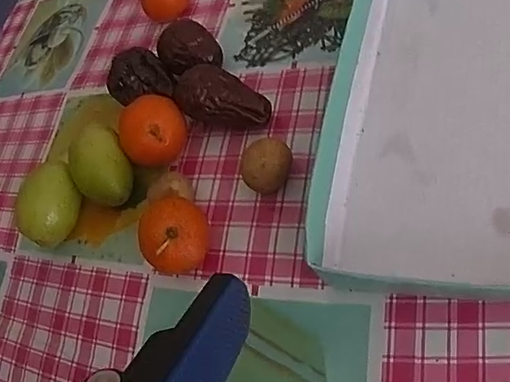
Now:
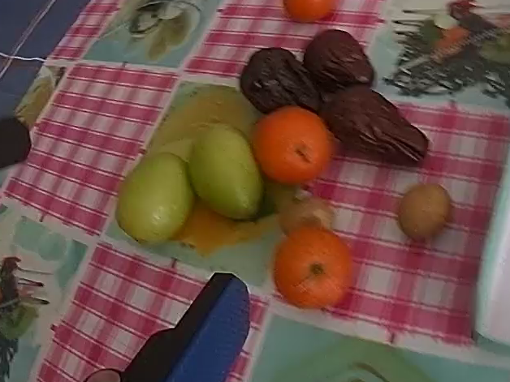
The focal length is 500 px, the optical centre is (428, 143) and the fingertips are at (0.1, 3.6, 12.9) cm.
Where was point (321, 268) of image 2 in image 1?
[175, 232]
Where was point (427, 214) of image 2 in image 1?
[263, 166]
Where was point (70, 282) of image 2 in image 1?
out of view
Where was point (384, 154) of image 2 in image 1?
[229, 121]
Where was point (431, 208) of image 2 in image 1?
[267, 160]
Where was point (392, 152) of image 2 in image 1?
[235, 118]
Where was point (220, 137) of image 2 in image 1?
[88, 134]
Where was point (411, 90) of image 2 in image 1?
[257, 61]
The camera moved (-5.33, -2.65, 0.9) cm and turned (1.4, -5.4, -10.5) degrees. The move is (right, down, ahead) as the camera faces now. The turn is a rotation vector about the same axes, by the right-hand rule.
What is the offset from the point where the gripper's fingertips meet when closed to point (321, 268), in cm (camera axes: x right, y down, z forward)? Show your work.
In image 1: (175, 232)
Lens distortion: too large to triangulate
Depth by eye ≈ 19.4 cm
Right of the camera ≈ -4.3 cm
Down from the camera ≈ 5.0 cm
Offset = (right, down, depth) - fingertips = (-4.3, 5.0, 19.4) - (0.1, 3.6, 12.9) = (-4.4, 1.4, 6.5) cm
Is that point where the fingertips would close? no
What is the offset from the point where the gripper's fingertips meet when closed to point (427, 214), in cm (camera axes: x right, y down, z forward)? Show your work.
In image 1: (263, 166)
Lens distortion: small
With the camera's turn undone = (263, 166) rotated by (-1.4, 5.4, 10.5) degrees = (311, 152)
Shift in x = 311 - 427 = -116 px
Pixels from centre = 311 - 428 = -117 px
Depth = (focal length * move right - pixels from centre * move ahead) / shift = (500 * (-5.33) - (-117) * 0.9) / (-116) = (-2665 - (-105.3)) / (-116) = -2559.7 / (-116) = 22.1 cm
Right of the camera = (x - centre x) * depth / focal length = (427 - 428) * 22.1 / 500 = 0.0 cm
Down from the camera = (y - centre y) * depth / focal length = (214 - 143) * 22.1 / 500 = 3.1 cm
Offset = (right, down, depth) - fingertips = (0.0, 3.1, 22.1) - (0.1, 3.6, 12.9) = (-0.1, -0.5, 9.2) cm
Is that point where the fingertips would close? no
